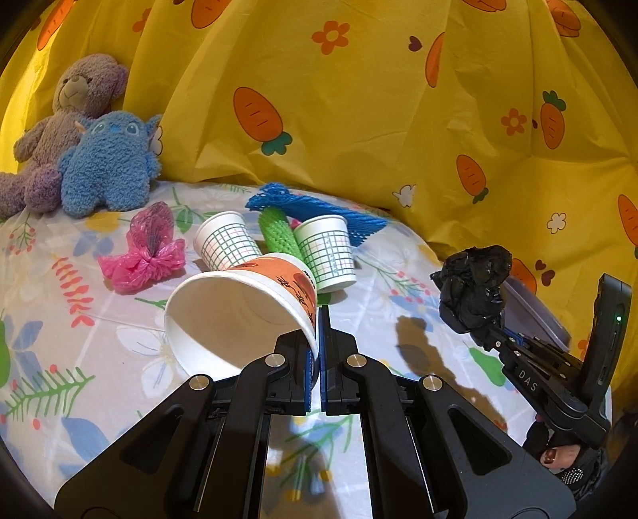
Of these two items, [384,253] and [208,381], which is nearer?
[208,381]

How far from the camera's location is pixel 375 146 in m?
0.41

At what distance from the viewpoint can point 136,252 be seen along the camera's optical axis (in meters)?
0.20

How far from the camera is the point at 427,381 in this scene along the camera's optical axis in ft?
0.21

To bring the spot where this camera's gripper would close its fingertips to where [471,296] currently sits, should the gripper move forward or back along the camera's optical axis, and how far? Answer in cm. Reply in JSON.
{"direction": "forward", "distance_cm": 3.8}

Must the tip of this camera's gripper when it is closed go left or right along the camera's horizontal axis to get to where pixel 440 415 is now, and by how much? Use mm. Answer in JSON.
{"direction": "right", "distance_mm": 35}

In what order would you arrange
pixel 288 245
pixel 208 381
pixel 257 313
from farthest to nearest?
pixel 288 245, pixel 257 313, pixel 208 381

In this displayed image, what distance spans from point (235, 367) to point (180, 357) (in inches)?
1.30

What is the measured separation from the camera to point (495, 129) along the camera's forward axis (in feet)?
1.47

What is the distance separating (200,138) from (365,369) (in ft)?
1.31

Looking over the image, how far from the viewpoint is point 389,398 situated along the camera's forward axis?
6.0 centimetres

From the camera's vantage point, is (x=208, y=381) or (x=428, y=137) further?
(x=428, y=137)

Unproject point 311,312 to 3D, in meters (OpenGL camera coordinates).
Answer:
(-0.002, -0.026, -0.109)

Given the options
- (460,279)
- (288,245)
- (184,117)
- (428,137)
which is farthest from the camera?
(428,137)

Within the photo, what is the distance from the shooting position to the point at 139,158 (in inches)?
11.70

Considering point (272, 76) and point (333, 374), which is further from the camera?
point (272, 76)

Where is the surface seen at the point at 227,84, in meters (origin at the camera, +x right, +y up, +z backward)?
(-0.152, 0.294, -0.325)

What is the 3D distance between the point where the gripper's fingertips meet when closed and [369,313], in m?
0.18

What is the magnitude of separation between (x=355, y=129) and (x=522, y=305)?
43.0 centimetres

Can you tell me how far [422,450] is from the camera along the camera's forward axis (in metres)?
0.05

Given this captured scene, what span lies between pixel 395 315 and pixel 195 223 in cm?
30.9

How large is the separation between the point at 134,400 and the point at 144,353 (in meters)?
0.04

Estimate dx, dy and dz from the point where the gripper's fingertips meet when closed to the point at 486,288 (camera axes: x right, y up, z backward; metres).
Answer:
(0.135, 0.008, -0.027)

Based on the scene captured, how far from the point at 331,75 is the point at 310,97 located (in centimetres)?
6.1

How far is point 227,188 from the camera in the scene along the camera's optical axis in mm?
425

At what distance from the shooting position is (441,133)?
1.579ft

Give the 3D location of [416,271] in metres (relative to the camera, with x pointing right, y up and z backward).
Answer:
(0.177, -0.030, -0.400)
